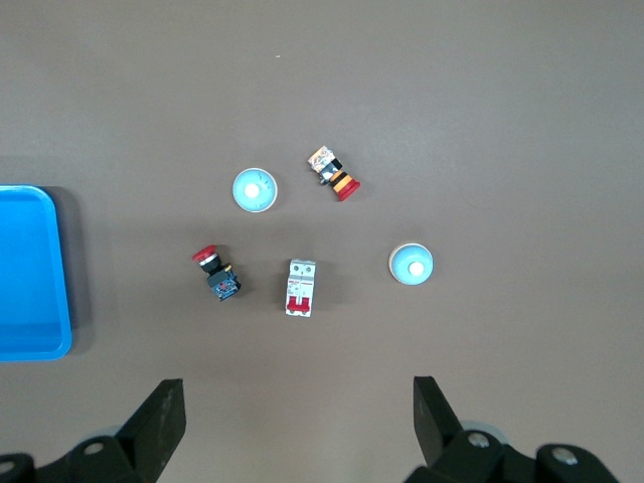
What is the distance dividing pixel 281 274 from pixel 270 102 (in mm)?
251

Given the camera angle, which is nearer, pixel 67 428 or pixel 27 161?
pixel 27 161

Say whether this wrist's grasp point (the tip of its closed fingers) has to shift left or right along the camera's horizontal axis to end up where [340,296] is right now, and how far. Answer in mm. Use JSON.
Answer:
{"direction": "right", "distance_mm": 36}

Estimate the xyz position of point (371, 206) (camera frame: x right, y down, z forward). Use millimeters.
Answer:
(70, -54, 576)

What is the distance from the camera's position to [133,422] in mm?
117

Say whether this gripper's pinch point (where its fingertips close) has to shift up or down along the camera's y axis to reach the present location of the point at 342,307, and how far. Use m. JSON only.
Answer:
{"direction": "down", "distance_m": 0.039}

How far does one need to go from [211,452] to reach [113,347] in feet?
0.774

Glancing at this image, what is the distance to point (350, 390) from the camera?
62.3cm

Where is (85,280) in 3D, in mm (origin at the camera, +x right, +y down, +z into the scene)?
(-367, 57, 592)

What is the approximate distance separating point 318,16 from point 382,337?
0.476 meters

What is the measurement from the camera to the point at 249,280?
23.35 inches

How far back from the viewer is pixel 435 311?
60.2cm

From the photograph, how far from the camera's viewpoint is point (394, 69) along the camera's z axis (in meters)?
0.543

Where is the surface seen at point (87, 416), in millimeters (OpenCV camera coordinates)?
(-387, 283, 630)

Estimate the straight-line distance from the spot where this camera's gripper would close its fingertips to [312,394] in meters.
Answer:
0.496

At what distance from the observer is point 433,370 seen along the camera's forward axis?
61.8 cm

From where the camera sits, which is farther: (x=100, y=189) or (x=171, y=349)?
(x=171, y=349)

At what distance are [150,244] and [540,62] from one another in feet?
2.039

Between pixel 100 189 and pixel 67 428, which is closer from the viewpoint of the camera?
pixel 100 189

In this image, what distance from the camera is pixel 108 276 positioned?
0.591 m

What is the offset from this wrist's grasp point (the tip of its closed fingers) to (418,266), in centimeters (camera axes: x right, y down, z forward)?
(14.2, -2.7, 38.3)

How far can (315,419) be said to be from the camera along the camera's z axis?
63.2cm

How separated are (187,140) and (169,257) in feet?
0.575

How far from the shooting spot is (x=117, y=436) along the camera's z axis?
0.117 m

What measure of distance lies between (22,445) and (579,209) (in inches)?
37.77
